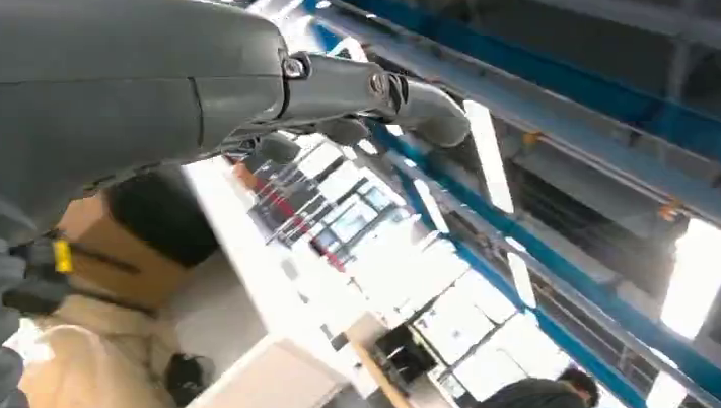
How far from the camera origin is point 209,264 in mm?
855

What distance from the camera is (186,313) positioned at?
0.823 metres

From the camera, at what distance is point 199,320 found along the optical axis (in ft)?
2.628

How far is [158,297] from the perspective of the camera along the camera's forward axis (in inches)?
32.99

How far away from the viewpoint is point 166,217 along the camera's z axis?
77.2 centimetres
